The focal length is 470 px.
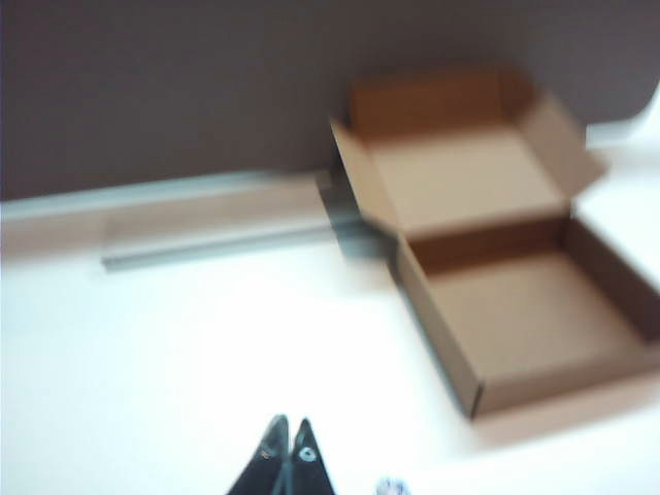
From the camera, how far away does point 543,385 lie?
1.261 ft

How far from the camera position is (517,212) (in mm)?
523

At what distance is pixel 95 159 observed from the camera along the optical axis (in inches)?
24.18

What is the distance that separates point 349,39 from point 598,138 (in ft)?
1.497

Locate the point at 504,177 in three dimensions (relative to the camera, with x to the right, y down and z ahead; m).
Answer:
(0.198, -0.085, 0.561)

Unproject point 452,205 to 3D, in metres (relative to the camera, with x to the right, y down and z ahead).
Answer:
(0.129, -0.049, 0.533)

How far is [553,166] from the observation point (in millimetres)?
564

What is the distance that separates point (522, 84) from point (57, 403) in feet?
2.122

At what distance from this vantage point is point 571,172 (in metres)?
0.546

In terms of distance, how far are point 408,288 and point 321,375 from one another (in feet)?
0.435

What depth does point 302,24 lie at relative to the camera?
0.545 metres

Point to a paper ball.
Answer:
(390, 487)

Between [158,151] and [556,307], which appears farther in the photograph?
[158,151]

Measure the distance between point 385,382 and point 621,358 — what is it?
196 millimetres

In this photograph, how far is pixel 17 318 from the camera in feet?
1.656

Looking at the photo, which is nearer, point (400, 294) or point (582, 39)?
point (400, 294)

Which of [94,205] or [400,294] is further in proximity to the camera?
[94,205]

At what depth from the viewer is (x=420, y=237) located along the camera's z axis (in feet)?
1.656
